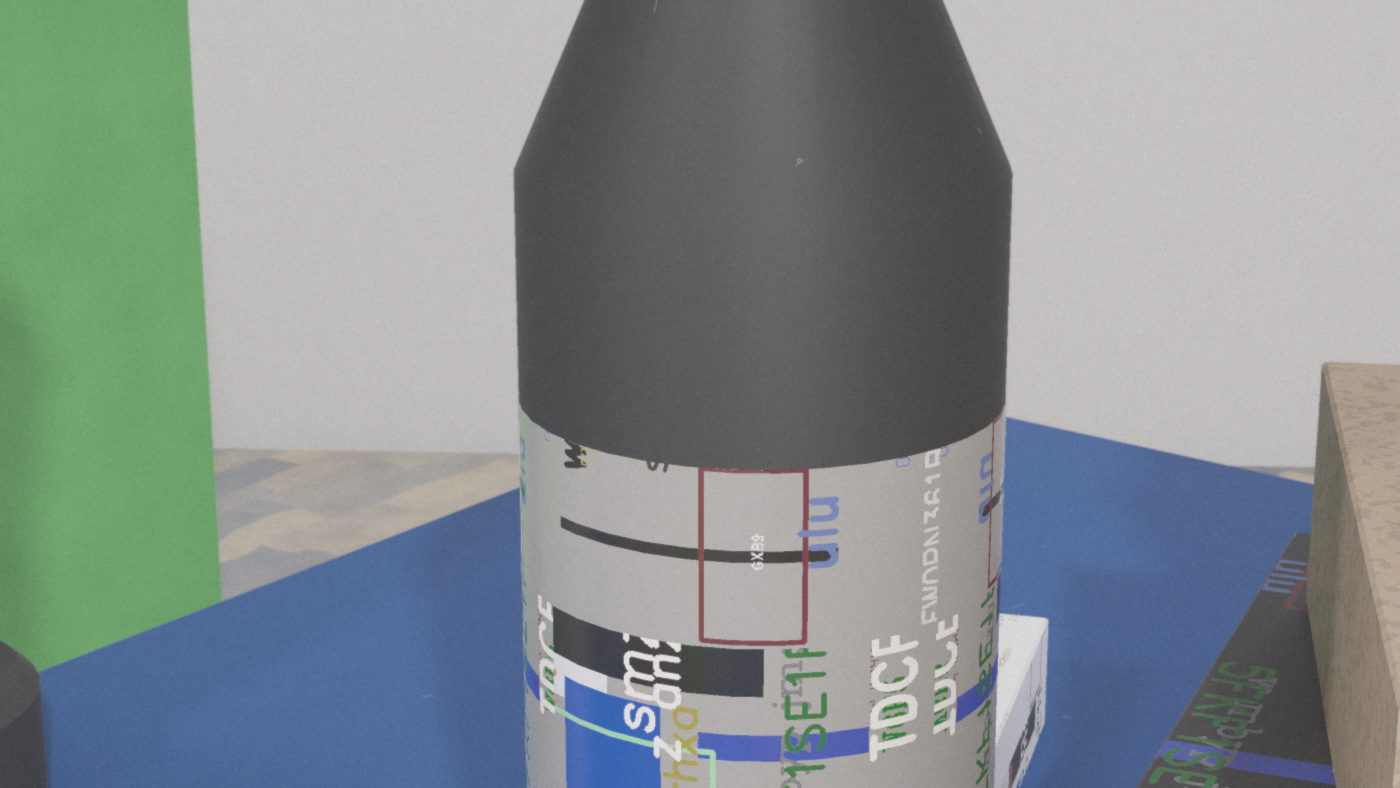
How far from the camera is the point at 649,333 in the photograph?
15.59 inches

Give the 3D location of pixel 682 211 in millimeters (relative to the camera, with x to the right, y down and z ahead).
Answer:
(-2, -26, 389)

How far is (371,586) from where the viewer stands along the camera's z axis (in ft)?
2.528

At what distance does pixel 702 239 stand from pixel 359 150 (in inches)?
105.03

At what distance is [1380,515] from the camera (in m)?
0.448

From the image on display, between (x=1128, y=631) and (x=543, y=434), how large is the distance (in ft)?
1.160

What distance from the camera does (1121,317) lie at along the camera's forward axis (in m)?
3.023

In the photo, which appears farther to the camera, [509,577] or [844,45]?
[509,577]

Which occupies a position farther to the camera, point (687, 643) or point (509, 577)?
point (509, 577)

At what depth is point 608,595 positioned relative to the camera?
0.412 metres

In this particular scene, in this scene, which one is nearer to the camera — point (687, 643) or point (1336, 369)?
point (687, 643)

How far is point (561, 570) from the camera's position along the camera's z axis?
419 millimetres

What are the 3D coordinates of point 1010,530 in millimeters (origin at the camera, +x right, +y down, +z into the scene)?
(91, 40, 813)

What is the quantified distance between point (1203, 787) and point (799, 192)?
0.141 meters

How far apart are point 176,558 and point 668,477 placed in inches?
32.40

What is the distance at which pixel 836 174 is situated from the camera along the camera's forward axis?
389 mm

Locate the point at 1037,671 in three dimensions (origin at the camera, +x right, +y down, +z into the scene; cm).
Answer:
(8.0, 6.6, 65.9)

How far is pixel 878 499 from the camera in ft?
1.323

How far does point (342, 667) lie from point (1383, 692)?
14.67 inches

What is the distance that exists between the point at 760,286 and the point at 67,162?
30.16 inches

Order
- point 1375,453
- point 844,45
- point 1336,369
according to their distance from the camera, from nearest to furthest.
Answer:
point 844,45 → point 1375,453 → point 1336,369

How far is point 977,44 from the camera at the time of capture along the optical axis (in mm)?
2945

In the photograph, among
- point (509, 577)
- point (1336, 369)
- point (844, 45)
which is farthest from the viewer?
point (509, 577)
